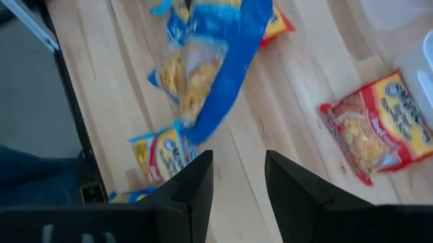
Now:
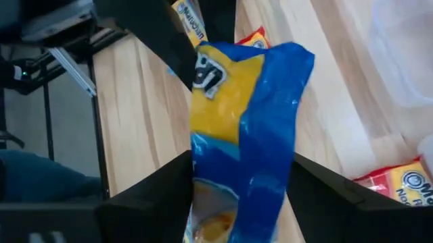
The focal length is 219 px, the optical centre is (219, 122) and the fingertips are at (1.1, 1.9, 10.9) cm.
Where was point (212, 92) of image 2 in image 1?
out of view
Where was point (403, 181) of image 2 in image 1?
[385, 91]
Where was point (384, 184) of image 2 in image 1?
[370, 96]
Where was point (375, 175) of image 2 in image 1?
[363, 89]
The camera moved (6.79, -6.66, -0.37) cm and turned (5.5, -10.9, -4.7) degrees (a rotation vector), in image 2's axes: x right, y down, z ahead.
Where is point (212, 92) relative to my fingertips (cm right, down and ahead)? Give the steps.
Same point in image 1: out of view, so can't triangulate
Depth ≈ 9.2 cm
Right of the camera = (x − centre x) × depth / focal length = (212 − 219) × 9.2 / 219 = -0.3 cm
Down from the camera = (y − centre y) × depth / focal length = (92 − 122) × 9.2 / 219 = -1.3 cm
Offset = (right, down, depth) − fingertips = (-0.3, -1.3, 9.2) − (1.1, 1.9, 10.9) = (-1.4, -3.2, -1.7) cm
Would the fingertips close on that exact spot? no
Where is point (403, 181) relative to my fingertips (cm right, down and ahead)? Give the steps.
Same point in image 1: (385, 91)
Lens distortion: small
With the camera's turn undone = (385, 91) rotated by (-5.5, 10.9, 4.7) degrees = (463, 126)
Parallax in x = 463 − 403 = 60 px
Pixels from centre = 463 − 219 = 244 px
Depth = (focal length × move right − pixels from centre × move ahead) / parallax = (219 × 6.79 − 244 × (-0.37)) / 60 = (1487.01 − (-90.28)) / 60 = 1577.29 / 60 = 26.3 cm
Right of the camera ≈ 22.4 cm
Down from the camera ≈ 7.2 cm
Offset = (right, down, depth) − fingertips = (22.4, 7.2, 26.3) − (1.1, 1.9, 10.9) = (21.3, 5.3, 15.4) cm
Would the fingertips close on that exact spot? no
